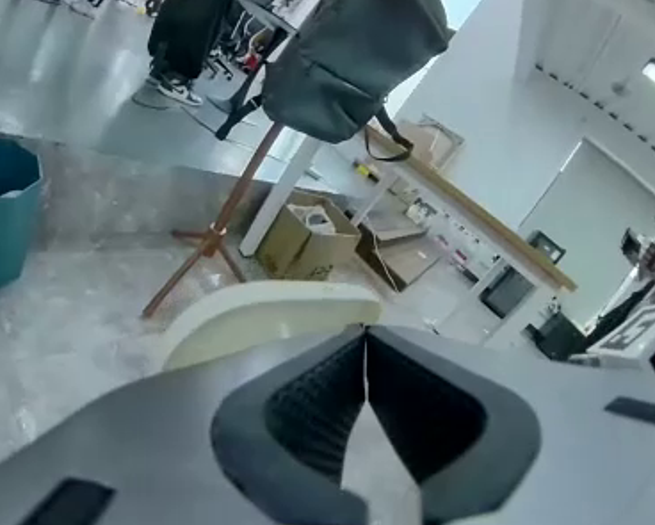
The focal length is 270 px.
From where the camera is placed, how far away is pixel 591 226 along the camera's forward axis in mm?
2502

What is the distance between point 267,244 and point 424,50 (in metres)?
0.97

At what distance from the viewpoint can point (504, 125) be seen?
2797 mm

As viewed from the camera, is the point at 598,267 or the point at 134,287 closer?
the point at 134,287

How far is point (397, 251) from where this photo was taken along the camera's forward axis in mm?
2208

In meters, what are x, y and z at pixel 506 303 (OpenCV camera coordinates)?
(2.021, 0.567, 2.769)

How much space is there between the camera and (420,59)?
46.6 centimetres

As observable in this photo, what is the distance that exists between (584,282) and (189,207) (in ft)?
13.82

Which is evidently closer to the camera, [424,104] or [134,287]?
[134,287]

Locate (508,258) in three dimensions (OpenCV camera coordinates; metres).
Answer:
(0.502, 0.012, 0.665)

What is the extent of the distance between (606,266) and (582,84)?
94.06 inches

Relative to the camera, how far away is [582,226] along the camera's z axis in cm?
256.8

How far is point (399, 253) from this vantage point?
222.2 cm

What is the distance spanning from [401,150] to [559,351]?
3.35m

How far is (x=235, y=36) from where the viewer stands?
2.17 meters

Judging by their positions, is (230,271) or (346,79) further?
(230,271)

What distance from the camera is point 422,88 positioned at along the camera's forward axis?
3275 mm

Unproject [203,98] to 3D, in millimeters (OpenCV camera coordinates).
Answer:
(-890, -1068, 1553)

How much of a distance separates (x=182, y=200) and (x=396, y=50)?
0.87m

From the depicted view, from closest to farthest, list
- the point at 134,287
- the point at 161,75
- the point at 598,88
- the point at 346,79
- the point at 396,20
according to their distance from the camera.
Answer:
the point at 396,20 < the point at 346,79 < the point at 134,287 < the point at 161,75 < the point at 598,88

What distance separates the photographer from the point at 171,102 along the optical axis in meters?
1.16

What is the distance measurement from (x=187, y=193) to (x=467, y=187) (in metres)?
3.41

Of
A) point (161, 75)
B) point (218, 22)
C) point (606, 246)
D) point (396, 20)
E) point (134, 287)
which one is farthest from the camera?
point (606, 246)
